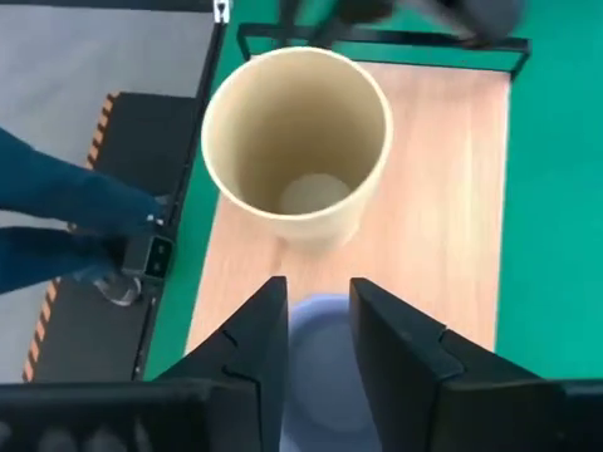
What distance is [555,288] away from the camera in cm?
40.2

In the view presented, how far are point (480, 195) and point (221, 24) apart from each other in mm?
401

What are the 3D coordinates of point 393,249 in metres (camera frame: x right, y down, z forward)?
(0.062, 0.016, 0.278)

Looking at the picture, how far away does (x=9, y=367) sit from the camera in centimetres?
121.7

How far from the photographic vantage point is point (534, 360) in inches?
15.36

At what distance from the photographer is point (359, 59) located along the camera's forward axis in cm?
30.6

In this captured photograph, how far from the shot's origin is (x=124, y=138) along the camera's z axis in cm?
135.9

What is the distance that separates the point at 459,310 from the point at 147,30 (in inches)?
60.92

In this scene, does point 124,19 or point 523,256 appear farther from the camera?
point 124,19

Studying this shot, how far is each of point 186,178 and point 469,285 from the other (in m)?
0.322

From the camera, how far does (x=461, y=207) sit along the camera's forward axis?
0.278 metres

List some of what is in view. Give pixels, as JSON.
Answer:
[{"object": "cream handleless cup", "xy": [298, 145]}, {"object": "lavender-grey mug", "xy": [325, 365]}]

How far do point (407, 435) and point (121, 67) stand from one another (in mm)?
1620

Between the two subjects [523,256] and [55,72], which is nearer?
[523,256]

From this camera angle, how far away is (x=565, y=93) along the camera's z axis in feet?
1.474

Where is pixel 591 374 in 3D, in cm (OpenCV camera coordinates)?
(26.7, 13.8, 38.1)

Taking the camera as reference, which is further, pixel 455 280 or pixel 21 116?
pixel 21 116

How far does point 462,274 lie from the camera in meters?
0.268
